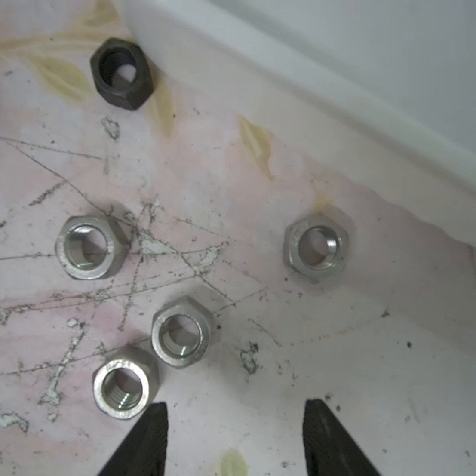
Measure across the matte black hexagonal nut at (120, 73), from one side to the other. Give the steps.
True size ~ 2.2 cm
Opposite edges: (94, 81), (148, 66)
Size in pixels = sqrt((148 - 94)**2 + (81 - 66)**2) = 56 px
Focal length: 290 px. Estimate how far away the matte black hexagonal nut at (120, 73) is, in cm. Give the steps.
Distance = focal length * true size / size in pixels = 290 * 2.2 / 56 = 11.4 cm
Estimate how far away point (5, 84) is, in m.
0.122
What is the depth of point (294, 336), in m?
0.127
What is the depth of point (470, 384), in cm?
12.9
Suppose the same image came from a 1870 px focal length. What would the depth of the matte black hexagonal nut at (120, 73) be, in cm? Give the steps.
Distance = focal length * true size / size in pixels = 1870 * 2.2 / 56 = 73.5 cm
